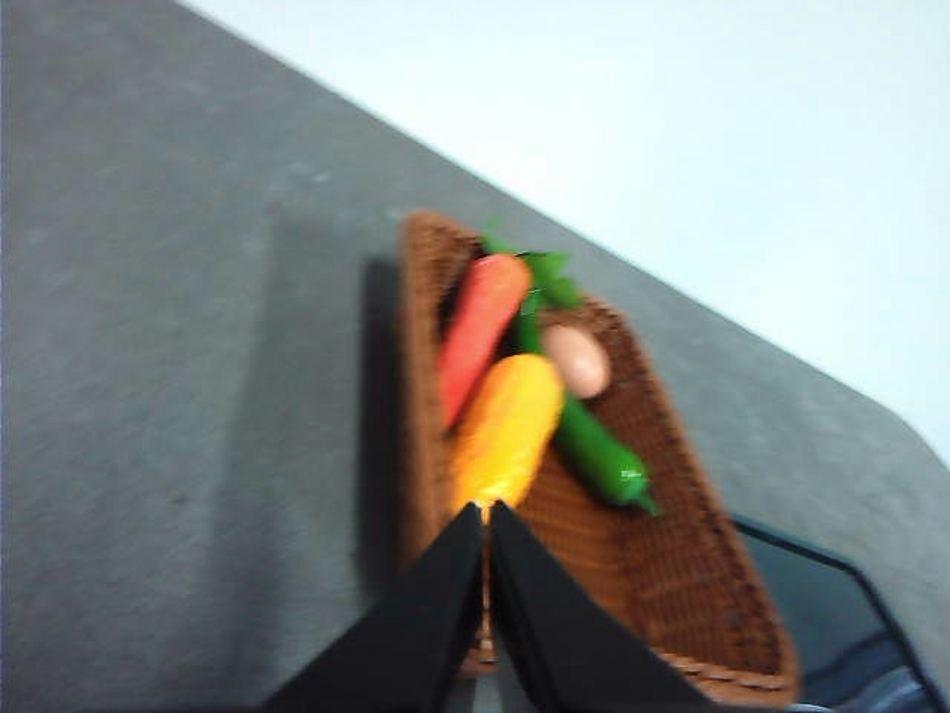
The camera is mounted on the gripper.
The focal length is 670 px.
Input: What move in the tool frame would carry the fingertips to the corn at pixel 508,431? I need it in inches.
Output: Right 0.4 inches; down 3.0 inches; forward 7.3 inches
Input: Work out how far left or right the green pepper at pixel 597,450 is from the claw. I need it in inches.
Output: Right 2.5 inches
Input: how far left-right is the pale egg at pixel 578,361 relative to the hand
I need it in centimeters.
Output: Right 6.1 centimeters
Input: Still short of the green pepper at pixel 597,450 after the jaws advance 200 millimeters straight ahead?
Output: Yes
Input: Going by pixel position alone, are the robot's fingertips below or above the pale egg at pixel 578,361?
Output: Below
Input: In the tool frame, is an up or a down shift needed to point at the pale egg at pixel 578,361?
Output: Down
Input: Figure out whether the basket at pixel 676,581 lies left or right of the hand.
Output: Right
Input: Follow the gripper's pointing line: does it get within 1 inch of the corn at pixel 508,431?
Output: No
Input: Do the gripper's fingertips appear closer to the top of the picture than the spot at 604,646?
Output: Yes
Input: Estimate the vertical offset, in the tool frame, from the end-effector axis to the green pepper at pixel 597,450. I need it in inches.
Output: Down 4.7 inches
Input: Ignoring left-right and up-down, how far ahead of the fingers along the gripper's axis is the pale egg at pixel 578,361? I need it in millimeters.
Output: 321 millimeters
